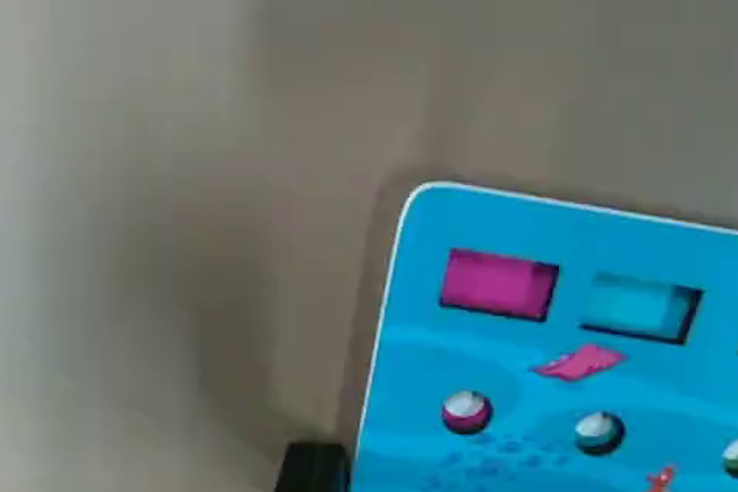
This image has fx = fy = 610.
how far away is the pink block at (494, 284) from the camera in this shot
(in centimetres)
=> ~13.5 cm
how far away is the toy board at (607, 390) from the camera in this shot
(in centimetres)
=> ~14.1 cm
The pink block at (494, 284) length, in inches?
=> ~0.9 in
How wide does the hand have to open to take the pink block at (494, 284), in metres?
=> ~0.012 m
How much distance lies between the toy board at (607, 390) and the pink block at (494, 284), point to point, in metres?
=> ~0.038 m
